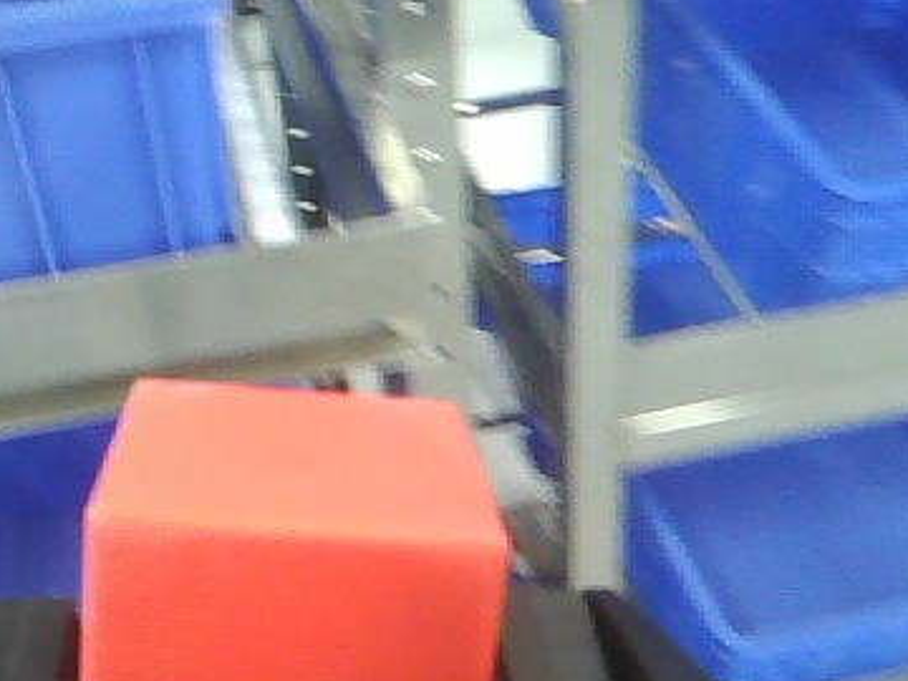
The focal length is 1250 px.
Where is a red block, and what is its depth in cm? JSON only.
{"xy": [288, 639], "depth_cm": 10.1}
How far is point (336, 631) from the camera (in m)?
0.10
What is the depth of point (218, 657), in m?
0.10
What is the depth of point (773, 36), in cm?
108.1
